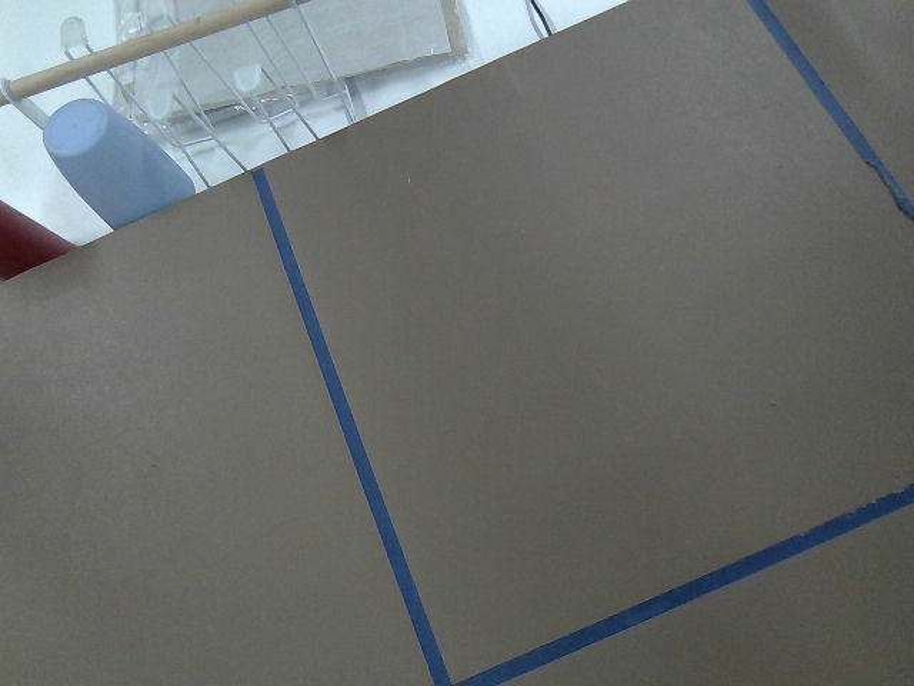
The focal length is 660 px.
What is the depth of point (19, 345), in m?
0.510
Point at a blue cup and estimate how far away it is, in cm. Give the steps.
Pixel: (116, 159)
Edges: (82, 195), (144, 133)
Size in pixels = √((144 − 82)² + (195 − 133)²) = 88 px
Physical size ≈ 6.7 cm
Depth = focal length × physical size / size in pixels = 660 × 6.7 / 88 = 50.2 cm
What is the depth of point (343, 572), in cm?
43.1
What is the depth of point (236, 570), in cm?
44.1
